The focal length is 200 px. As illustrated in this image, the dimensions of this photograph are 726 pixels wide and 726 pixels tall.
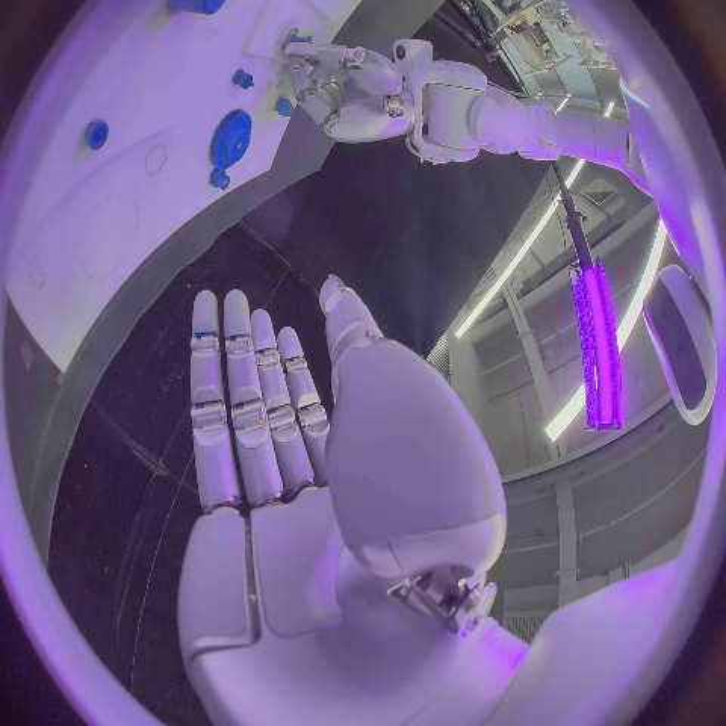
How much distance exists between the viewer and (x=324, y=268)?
1.025 meters

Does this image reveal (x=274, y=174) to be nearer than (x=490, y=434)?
Yes

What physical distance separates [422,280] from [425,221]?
0.289 meters

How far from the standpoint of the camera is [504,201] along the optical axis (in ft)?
3.120

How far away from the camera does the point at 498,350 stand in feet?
7.675

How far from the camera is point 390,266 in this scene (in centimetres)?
109.2

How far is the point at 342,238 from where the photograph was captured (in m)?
0.966

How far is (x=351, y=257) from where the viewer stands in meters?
1.029

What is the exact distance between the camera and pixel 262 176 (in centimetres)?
30.5

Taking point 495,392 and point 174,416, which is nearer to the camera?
point 174,416

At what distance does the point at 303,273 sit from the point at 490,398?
8.535 feet

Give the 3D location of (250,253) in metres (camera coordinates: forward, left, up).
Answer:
(0.787, 0.471, 0.390)

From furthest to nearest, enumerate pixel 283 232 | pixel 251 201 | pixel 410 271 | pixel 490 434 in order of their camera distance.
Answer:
pixel 490 434 → pixel 410 271 → pixel 283 232 → pixel 251 201

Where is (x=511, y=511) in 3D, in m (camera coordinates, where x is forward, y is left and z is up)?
(1.368, -1.445, -1.111)

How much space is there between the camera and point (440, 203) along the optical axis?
93.5 centimetres

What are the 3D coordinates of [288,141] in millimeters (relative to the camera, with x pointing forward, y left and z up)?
(293, 132, 345)

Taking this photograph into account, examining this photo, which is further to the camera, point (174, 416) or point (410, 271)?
point (410, 271)

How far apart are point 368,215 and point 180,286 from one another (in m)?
0.872

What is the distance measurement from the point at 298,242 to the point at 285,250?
75 millimetres

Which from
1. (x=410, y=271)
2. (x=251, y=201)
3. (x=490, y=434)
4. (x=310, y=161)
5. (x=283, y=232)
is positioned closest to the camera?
(x=251, y=201)

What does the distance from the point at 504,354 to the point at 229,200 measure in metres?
2.980

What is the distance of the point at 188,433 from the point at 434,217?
54.82 inches

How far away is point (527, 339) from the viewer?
1.886 metres
